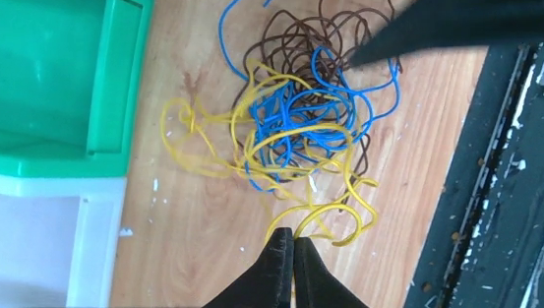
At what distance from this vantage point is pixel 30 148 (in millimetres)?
253

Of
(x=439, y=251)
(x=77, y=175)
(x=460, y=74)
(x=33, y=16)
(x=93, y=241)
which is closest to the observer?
(x=77, y=175)

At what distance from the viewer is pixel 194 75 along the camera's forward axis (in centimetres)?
30.3

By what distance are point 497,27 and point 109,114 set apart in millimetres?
212

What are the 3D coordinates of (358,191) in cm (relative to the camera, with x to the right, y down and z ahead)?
(6.6, 2.9, 32.0)

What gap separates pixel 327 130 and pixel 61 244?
20.7 cm

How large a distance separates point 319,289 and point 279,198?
227 millimetres

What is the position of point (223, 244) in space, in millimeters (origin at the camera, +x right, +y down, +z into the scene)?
(-36, 68, 317)

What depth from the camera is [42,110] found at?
0.970 feet

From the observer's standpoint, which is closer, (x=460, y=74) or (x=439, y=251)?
(x=460, y=74)

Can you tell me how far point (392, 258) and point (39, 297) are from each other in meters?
0.267

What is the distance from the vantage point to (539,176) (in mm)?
329

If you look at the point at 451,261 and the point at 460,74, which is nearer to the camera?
the point at 460,74

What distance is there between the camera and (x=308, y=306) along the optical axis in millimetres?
79

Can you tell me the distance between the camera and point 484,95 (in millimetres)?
324

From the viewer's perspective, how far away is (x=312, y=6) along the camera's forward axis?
304 mm

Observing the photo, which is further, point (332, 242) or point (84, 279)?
point (332, 242)

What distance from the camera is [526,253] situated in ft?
1.099

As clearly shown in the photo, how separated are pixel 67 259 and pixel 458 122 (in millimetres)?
307

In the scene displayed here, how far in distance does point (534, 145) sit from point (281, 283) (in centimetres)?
31.5

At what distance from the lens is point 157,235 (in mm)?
313

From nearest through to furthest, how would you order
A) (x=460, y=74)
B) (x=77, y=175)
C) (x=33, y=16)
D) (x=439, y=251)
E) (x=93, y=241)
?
1. (x=77, y=175)
2. (x=93, y=241)
3. (x=33, y=16)
4. (x=460, y=74)
5. (x=439, y=251)

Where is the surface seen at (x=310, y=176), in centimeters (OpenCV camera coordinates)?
(2.9, 1.7, 31.6)
